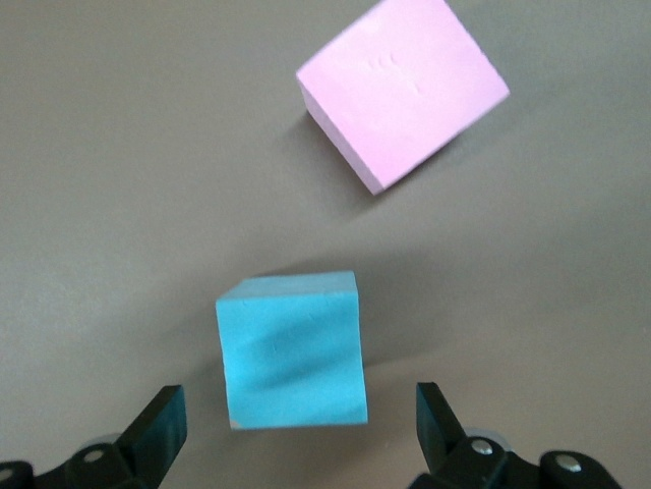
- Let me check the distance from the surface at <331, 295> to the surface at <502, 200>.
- 0.115 m
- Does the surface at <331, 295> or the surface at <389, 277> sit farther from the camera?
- the surface at <389, 277>
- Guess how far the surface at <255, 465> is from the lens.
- 0.234 m
